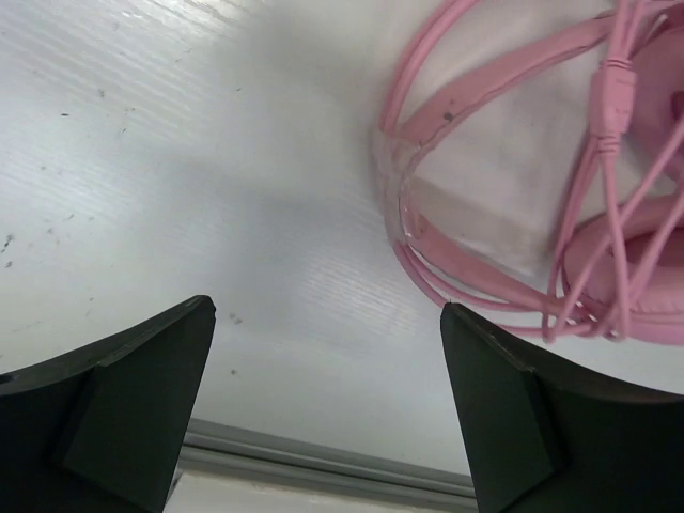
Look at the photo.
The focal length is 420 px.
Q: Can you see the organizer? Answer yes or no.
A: no
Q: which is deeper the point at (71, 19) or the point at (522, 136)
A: Of the point at (71, 19) and the point at (522, 136), the one farther from the camera is the point at (522, 136).
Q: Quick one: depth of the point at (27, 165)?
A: Measured from the camera, the point at (27, 165) is 18.8 centimetres away.
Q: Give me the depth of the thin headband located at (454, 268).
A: The depth at the thin headband located at (454, 268) is 20.9 centimetres.
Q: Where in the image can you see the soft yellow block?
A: There isn't a soft yellow block in this view.
